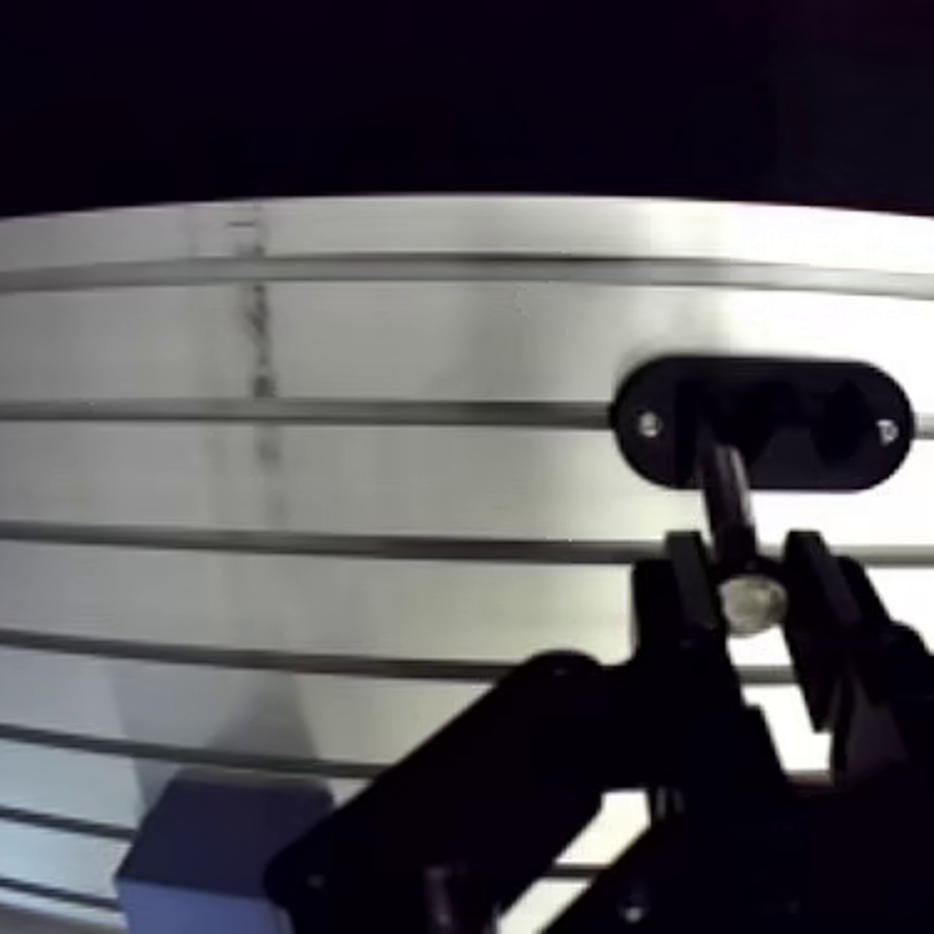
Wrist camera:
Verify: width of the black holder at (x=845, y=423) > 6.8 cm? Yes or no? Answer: No
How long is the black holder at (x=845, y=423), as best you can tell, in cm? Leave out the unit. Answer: 11
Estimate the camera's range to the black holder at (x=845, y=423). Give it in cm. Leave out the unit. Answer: 31
